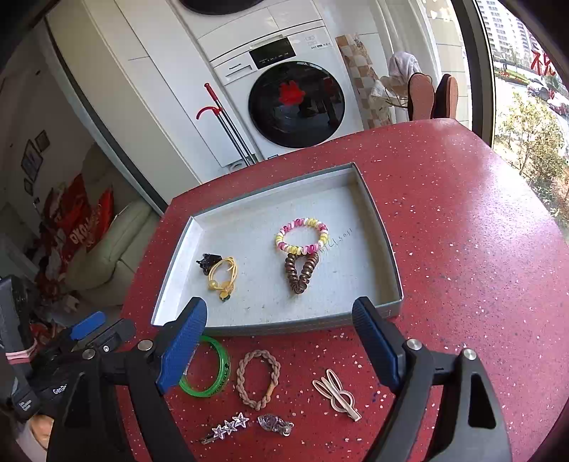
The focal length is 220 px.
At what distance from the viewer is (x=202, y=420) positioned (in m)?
0.167

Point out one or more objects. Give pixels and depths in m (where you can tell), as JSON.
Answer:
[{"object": "braided tan hair tie", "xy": [258, 379]}, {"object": "small silver clip", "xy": [276, 425], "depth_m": 0.142}, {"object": "green bangle", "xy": [213, 376]}, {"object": "gold hair pin", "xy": [336, 395], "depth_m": 0.146}, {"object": "star hair clip", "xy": [227, 428]}]

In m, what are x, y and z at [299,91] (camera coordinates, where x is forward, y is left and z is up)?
(0.882, -0.104, 0.740)

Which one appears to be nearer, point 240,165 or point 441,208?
point 441,208

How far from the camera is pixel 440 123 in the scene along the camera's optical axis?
0.313 meters

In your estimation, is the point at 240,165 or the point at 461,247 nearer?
the point at 461,247

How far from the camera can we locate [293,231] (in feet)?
0.933

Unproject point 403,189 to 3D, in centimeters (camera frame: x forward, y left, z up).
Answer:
(25.7, -17.1, 7.3)

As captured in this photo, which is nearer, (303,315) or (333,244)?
(303,315)

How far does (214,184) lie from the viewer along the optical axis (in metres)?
0.501

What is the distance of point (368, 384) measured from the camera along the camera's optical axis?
143 mm

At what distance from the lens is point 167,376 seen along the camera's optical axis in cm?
6.1

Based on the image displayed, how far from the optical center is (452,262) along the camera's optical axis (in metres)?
0.171

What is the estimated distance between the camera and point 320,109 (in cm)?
95.3

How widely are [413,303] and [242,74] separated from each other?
112.0 cm

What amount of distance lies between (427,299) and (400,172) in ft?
0.656

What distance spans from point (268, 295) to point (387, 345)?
6.95 inches

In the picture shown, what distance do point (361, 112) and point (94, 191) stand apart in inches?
75.48
